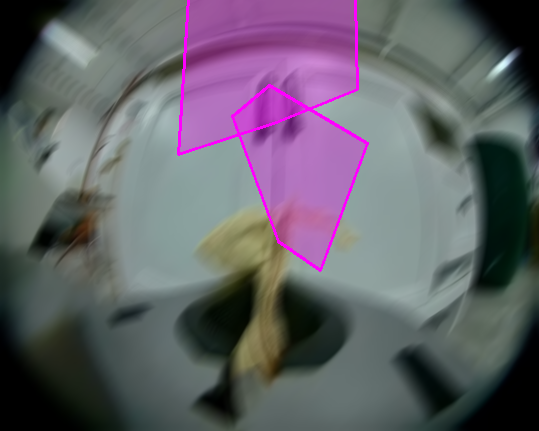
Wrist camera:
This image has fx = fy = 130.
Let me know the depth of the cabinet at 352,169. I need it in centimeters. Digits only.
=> 13.9
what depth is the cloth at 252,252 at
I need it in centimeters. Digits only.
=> 9.5
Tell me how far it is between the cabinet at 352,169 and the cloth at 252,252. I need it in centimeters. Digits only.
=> 15.4
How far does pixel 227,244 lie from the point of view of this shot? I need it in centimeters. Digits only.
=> 9.3
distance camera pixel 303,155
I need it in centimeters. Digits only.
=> 14.6
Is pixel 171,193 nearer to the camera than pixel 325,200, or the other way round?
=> pixel 325,200
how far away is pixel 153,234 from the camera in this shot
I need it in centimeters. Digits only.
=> 16.5
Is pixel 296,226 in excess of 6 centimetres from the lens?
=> yes
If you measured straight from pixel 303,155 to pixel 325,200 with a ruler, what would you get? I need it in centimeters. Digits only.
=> 6.0
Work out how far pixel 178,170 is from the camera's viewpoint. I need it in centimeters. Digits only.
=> 16.4
